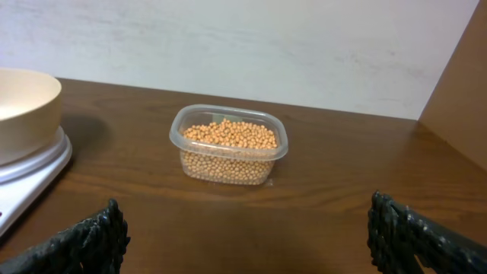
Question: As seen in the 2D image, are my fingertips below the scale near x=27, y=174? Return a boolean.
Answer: true

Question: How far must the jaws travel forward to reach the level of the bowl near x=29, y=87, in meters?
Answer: 0.256 m

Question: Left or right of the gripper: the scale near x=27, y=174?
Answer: left

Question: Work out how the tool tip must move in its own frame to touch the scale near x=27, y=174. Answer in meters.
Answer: left by 0.246 m, then down by 0.086 m, then forward by 0.163 m

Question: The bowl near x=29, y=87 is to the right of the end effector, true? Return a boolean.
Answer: false

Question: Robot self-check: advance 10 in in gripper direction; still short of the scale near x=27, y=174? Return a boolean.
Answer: false

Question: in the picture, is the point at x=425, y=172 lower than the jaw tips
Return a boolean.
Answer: false

